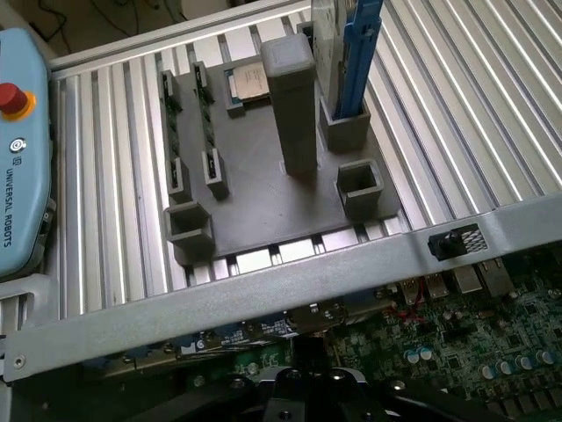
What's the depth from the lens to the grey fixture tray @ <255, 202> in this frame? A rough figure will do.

about 0.33 metres

